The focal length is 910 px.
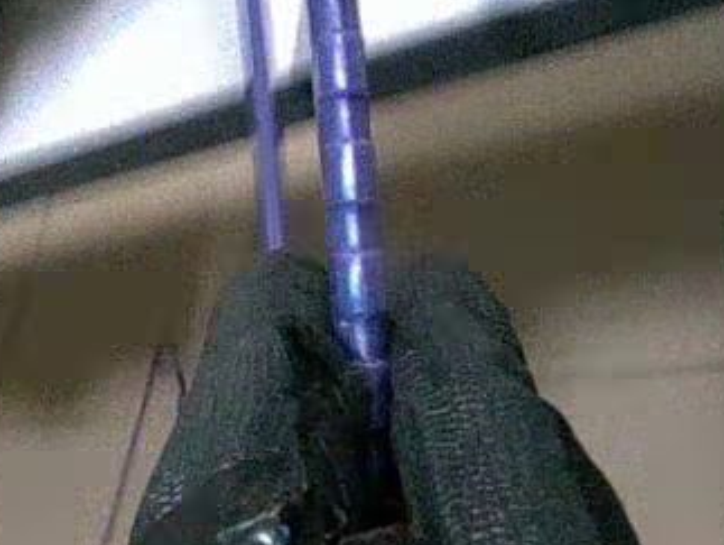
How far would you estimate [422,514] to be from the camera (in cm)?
6.4

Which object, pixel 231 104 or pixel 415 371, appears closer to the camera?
pixel 415 371

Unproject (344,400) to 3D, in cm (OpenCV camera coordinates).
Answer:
(-0.2, 1.1, 7.5)

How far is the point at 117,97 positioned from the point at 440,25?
0.086 metres

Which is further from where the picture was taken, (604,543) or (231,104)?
(231,104)

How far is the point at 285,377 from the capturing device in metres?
0.071

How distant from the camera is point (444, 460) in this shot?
6.5 centimetres

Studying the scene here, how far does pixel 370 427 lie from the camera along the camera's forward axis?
0.076 meters

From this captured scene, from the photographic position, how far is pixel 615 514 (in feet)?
0.212

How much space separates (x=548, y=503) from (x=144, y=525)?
0.028m

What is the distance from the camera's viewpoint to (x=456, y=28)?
7.02 inches

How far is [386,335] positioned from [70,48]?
0.613ft

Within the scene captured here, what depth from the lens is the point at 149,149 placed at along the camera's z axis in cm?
21.1

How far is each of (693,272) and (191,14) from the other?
0.773 meters

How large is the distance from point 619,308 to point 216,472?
0.892 meters

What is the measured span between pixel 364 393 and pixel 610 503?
0.075 feet

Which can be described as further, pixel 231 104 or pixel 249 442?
pixel 231 104

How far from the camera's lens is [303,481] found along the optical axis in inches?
2.48

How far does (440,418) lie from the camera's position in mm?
68

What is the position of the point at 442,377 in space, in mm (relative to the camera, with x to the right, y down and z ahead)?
(6, 8, 72)

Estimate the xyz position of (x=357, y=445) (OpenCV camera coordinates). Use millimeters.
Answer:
(0, 14, 72)
